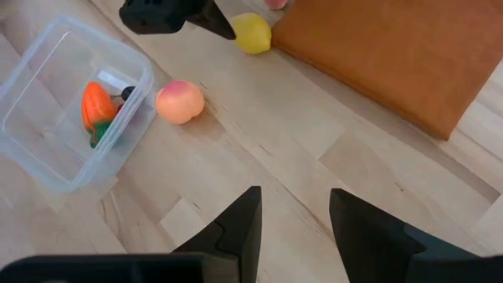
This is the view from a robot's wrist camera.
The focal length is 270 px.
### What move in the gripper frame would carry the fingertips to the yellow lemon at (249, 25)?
left by 31 mm, then up by 84 mm, then forward by 245 mm

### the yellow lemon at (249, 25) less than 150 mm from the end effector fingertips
no

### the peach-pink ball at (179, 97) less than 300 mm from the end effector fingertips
yes

